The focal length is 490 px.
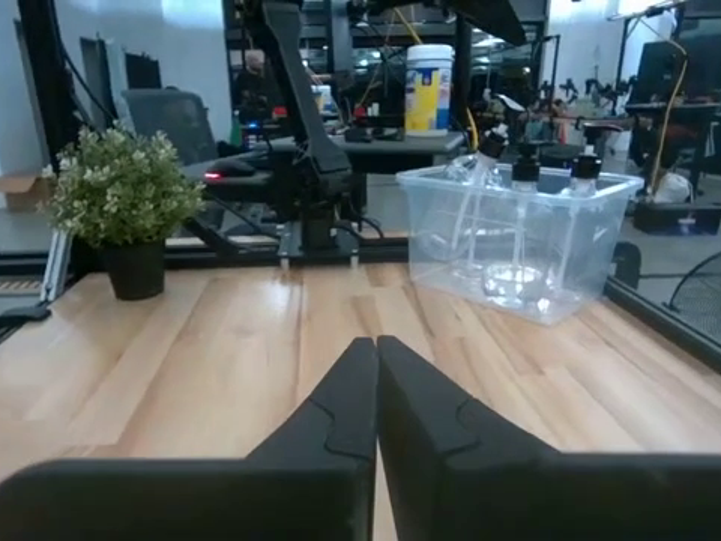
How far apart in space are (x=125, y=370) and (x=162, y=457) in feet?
0.488

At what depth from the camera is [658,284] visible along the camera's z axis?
301.8 cm

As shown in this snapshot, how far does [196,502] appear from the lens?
0.035 meters

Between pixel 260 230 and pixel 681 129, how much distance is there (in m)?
4.429

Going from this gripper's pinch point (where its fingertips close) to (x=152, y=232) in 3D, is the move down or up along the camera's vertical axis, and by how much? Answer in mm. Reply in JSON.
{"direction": "up", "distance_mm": 66}

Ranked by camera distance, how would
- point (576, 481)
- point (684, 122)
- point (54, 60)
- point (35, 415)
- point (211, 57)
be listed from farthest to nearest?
point (211, 57) → point (684, 122) → point (54, 60) → point (35, 415) → point (576, 481)

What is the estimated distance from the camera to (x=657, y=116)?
4266 mm

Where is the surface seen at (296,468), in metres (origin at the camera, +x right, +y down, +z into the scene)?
(-0.005, 0.014, 0.035)

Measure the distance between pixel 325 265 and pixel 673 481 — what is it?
72.8 cm

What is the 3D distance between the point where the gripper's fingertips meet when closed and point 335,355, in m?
0.391

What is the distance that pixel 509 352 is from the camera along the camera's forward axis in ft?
1.649

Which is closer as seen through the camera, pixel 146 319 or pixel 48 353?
pixel 48 353

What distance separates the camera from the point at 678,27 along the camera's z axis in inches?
168.17

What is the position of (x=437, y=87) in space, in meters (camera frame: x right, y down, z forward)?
(0.184, -0.439, 1.184)

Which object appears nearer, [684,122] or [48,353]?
[48,353]

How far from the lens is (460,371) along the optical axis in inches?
18.38

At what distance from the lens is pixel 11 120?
4.753 meters

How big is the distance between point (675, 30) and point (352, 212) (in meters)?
4.823

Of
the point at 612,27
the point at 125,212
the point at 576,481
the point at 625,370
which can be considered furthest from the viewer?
the point at 612,27

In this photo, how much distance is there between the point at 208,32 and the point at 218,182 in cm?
446.0

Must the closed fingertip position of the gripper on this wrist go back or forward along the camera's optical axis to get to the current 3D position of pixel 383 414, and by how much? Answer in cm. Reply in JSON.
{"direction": "back", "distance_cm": 2.0}

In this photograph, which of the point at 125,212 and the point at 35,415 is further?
the point at 125,212

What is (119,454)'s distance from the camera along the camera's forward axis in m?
0.349

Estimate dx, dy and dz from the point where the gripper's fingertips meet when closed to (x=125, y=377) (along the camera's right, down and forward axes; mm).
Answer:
(-228, 83, 340)

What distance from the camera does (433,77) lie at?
1173 mm

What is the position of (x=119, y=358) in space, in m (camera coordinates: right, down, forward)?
(-0.248, 0.090, 0.484)

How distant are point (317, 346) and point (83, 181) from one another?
319mm
